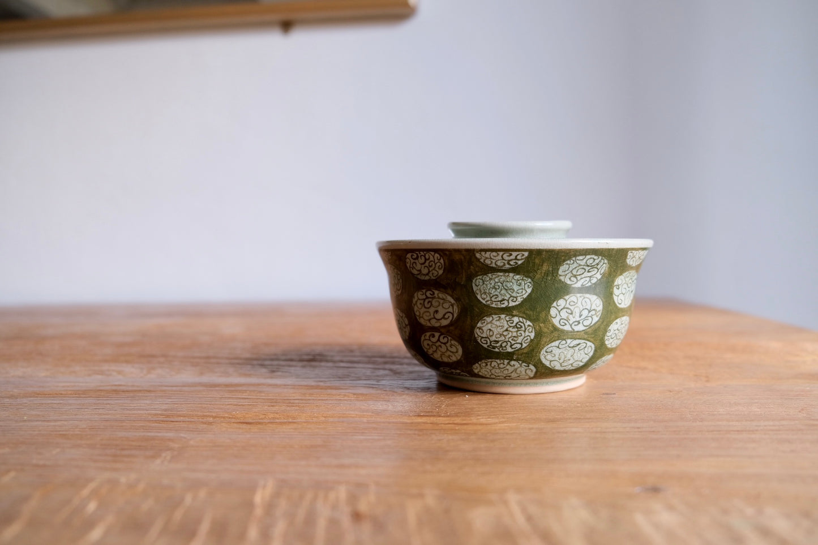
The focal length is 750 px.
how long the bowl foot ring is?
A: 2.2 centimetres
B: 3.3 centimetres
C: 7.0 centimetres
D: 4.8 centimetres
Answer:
C: 7.0 centimetres
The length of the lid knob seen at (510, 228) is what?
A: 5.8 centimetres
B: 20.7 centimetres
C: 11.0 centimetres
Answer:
A: 5.8 centimetres
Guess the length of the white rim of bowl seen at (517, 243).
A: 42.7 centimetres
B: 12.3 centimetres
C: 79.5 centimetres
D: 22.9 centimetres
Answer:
B: 12.3 centimetres
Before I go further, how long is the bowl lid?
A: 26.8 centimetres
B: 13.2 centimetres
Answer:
B: 13.2 centimetres
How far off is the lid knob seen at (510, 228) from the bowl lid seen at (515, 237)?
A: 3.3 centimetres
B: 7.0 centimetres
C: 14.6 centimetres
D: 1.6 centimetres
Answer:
D: 1.6 centimetres
